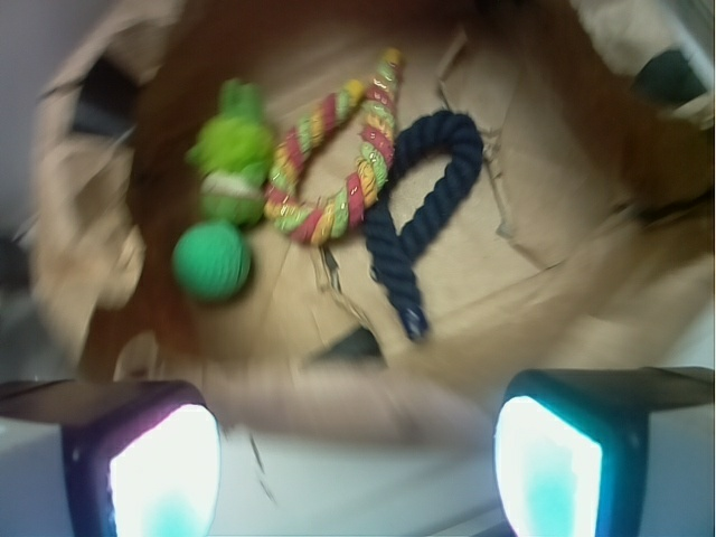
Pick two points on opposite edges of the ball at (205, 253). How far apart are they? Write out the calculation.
Actual size ~ 4.1 cm
Endpoints: (185, 233), (240, 288)
Apparent size = sqrt((240 - 185)**2 + (288 - 233)**2) = 78 px
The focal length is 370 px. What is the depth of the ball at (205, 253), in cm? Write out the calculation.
Depth = focal length * actual size / apparent size = 370 * 4.1 / 78 = 19.4 cm
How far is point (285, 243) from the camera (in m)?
0.216
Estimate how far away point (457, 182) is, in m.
0.199
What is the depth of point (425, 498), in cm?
19.1
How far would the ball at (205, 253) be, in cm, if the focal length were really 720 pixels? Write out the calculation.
Depth = focal length * actual size / apparent size = 720 * 4.1 / 78 = 37.8 cm
